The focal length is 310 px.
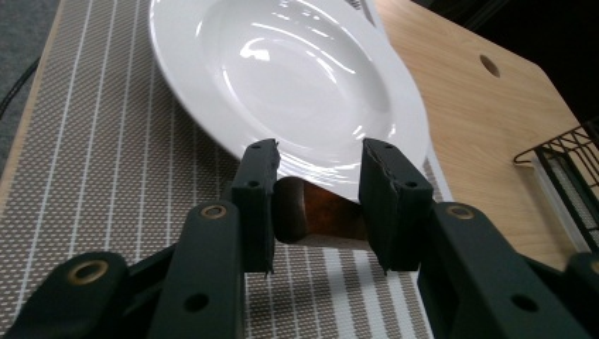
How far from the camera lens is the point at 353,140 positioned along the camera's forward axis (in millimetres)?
236

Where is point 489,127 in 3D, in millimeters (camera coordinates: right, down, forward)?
(242, -54, 389)

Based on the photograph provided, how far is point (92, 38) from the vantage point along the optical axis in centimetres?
18.1

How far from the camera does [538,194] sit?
1.201ft

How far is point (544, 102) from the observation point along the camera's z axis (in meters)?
0.550

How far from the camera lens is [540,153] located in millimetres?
344

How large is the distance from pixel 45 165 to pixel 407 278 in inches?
8.50

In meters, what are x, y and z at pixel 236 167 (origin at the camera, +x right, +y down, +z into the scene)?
(-0.038, -0.001, 0.186)

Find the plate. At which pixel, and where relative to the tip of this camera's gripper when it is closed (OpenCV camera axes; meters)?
(297, 78), offset (-0.011, -0.080, 0.129)

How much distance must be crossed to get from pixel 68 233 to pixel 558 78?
1646mm

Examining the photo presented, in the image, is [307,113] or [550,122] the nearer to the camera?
[307,113]

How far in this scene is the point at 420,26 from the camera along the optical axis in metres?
0.440

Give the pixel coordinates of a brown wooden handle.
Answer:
(318, 215)

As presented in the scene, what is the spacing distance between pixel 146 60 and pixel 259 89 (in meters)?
0.074

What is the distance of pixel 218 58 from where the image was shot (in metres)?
0.207

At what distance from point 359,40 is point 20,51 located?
38.39 inches

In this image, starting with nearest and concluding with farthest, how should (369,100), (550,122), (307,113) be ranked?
(307,113) < (369,100) < (550,122)

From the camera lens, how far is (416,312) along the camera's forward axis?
0.651ft

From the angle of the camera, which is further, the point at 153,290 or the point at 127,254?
the point at 127,254
